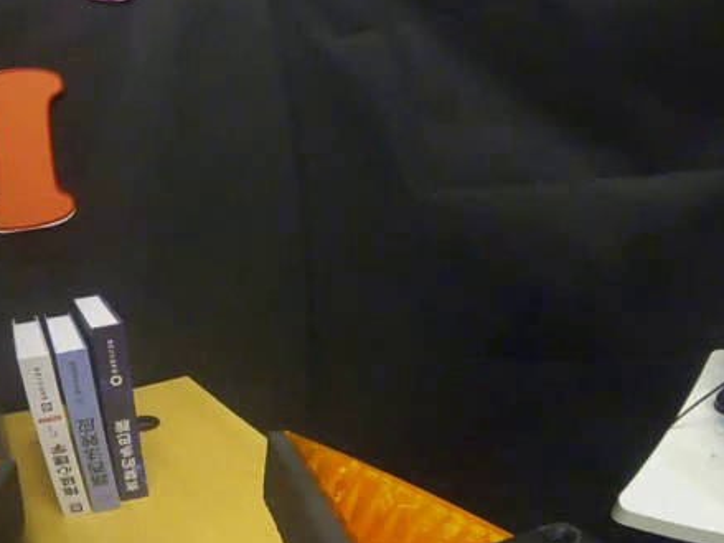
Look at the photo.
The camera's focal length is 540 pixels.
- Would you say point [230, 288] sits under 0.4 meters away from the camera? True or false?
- false
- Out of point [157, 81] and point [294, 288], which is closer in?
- point [157, 81]
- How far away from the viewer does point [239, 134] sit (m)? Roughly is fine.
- 0.95 meters
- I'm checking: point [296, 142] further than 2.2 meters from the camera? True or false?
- false
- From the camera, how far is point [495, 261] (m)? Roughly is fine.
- 0.92 meters
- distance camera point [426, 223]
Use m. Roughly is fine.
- 0.97 meters
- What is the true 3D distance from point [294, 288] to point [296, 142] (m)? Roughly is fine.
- 0.34 meters
